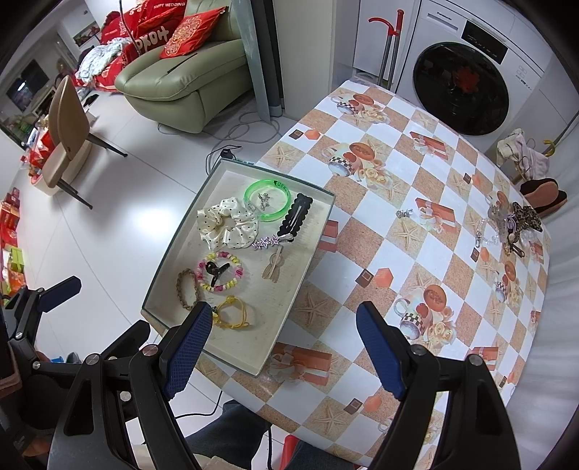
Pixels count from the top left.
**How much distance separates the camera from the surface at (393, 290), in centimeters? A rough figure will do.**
31 cm

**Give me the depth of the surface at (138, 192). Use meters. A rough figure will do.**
1.09 m

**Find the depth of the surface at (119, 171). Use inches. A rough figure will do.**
46 in

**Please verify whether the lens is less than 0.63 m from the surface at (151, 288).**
yes

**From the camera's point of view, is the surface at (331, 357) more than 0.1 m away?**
yes

